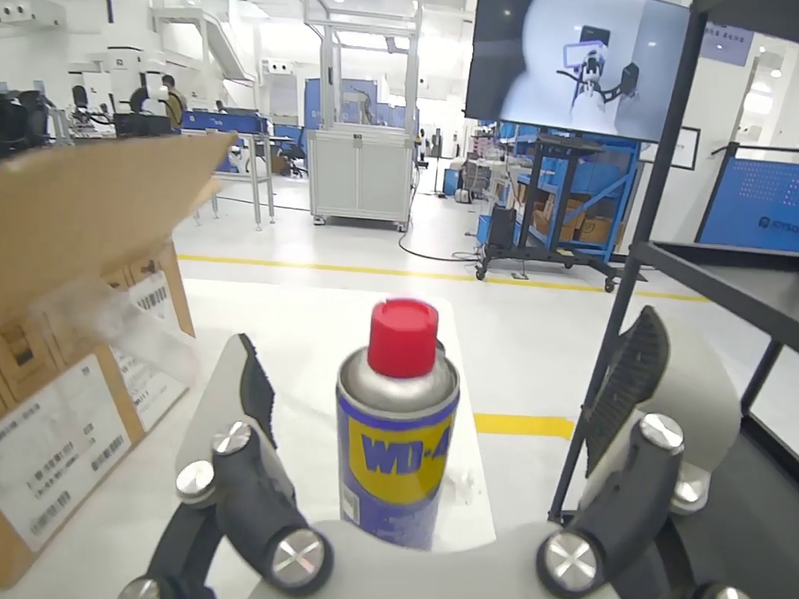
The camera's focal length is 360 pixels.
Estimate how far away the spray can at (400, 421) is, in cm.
17.1
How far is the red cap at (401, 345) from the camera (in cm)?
17.1
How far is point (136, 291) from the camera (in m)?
0.289
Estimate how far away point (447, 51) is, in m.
4.896
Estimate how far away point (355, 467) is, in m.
0.173
